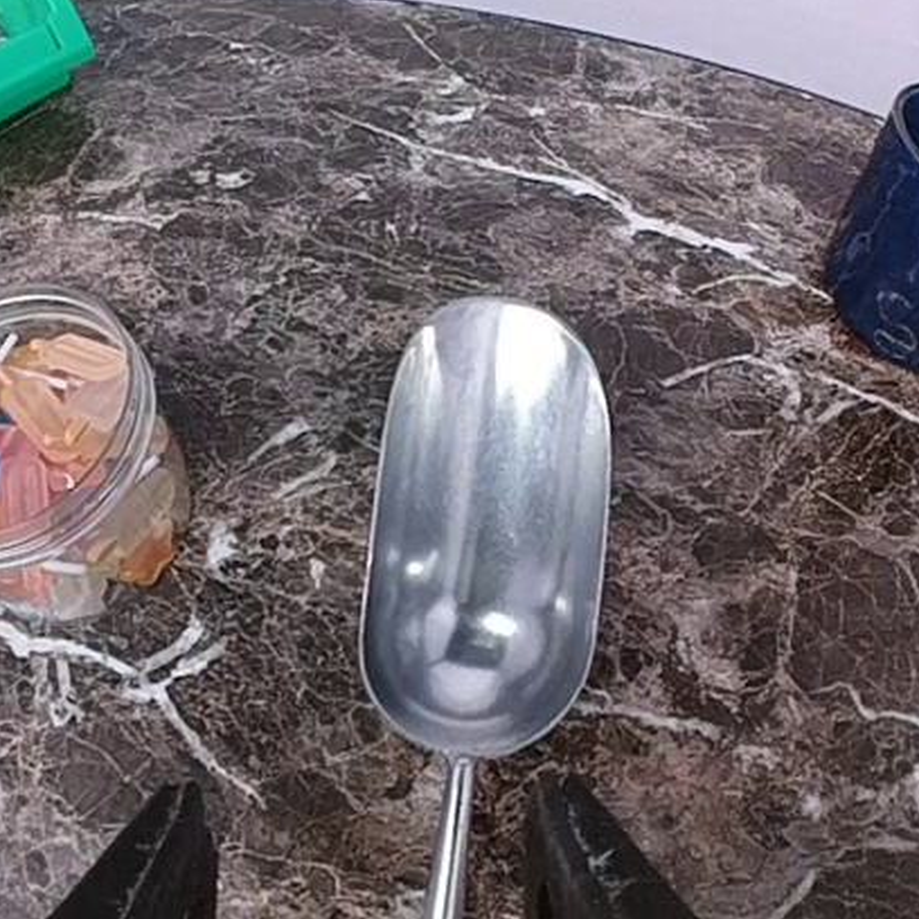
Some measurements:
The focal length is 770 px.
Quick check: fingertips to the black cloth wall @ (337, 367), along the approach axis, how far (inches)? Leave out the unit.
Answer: black cloth wall not visible
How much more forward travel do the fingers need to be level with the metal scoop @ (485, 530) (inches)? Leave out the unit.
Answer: 3.5
